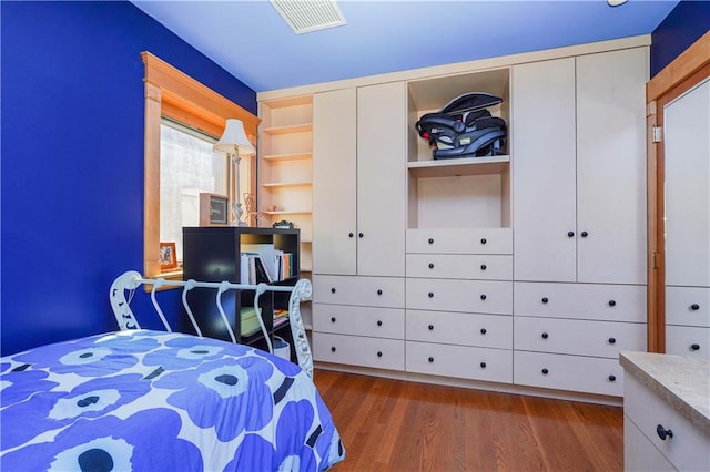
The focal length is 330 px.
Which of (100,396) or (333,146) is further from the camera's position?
(333,146)

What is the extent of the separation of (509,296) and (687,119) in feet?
4.44

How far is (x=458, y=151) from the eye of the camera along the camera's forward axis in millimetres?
2373

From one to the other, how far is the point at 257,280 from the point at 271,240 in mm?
431

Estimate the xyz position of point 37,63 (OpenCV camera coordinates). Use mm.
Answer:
(-1332, -723, 1374)

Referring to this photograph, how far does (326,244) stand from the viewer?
2.63 metres

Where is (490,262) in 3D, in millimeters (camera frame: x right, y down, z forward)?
(937, 180, 2260)

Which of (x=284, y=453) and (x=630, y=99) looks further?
(x=630, y=99)

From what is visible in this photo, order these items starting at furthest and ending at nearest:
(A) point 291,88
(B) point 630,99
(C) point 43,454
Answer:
(A) point 291,88
(B) point 630,99
(C) point 43,454

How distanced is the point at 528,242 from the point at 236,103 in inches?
94.8

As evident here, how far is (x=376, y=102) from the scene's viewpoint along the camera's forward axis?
2.52 meters

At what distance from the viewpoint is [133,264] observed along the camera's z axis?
71.3 inches

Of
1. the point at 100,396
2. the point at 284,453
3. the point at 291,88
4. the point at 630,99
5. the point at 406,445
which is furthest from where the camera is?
the point at 291,88

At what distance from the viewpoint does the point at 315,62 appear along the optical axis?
7.80 feet

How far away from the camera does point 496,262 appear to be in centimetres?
225

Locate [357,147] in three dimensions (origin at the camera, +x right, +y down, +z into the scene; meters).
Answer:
(0.02, -0.69, 2.55)

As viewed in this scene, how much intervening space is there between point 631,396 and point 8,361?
1.95m

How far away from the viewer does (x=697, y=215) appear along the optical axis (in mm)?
1693

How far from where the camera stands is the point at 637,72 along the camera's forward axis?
79.8 inches

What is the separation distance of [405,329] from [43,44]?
2.50 meters

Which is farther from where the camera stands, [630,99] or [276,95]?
[276,95]

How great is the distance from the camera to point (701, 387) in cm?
75

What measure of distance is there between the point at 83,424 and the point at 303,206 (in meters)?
2.41
